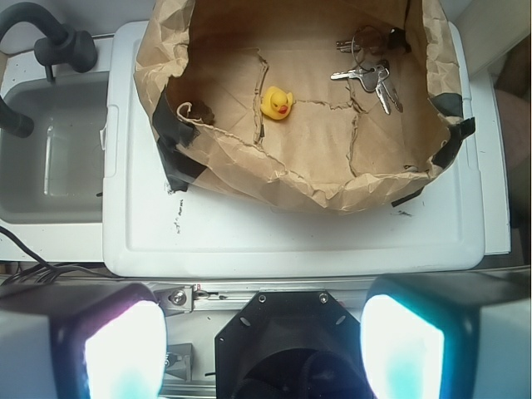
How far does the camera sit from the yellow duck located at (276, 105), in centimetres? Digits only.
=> 27.5
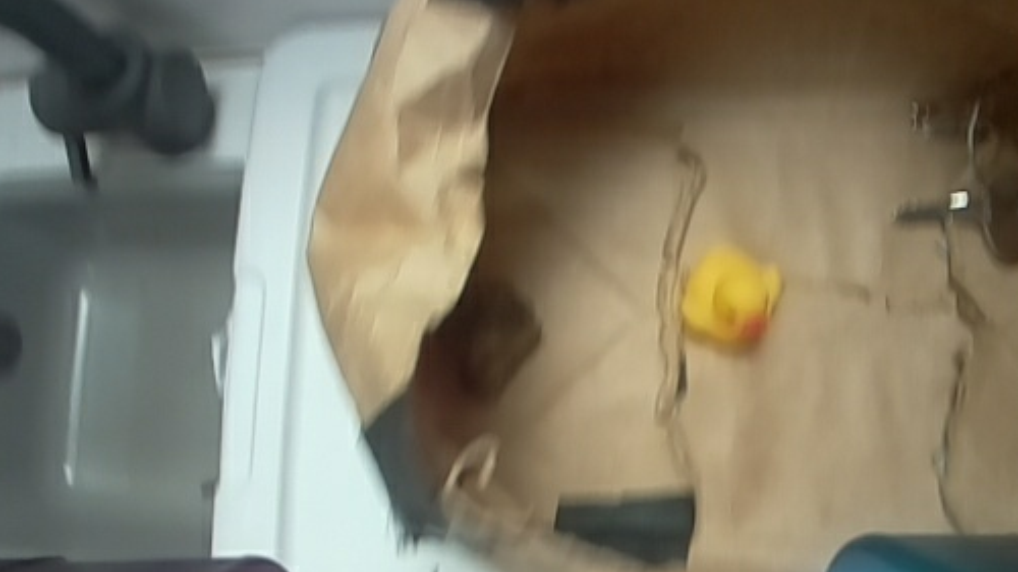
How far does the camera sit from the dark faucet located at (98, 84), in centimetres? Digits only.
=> 26.0
